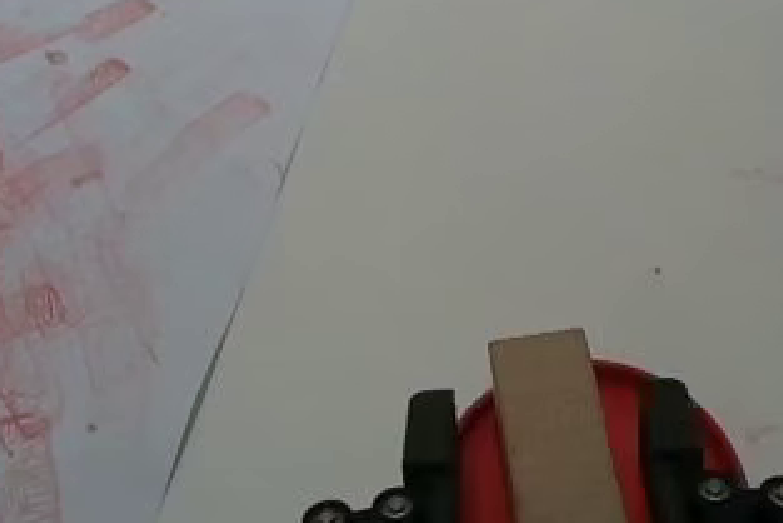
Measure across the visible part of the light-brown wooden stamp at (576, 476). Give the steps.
Actual size ≈ 1.7 cm
Endpoints: (510, 487), (614, 470)
Apparent size = √((614 − 510)² + (487 − 470)²) = 105 px
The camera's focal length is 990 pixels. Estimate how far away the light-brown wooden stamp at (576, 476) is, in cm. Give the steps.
Depth = focal length × actual size ÷ apparent size = 990 × 1.7 ÷ 105 = 16.0 cm
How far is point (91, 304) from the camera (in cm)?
23.8
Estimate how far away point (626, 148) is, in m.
0.273
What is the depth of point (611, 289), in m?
0.245
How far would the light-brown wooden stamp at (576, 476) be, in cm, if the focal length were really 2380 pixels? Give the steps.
Depth = focal length × actual size ÷ apparent size = 2380 × 1.7 ÷ 105 = 38.5 cm
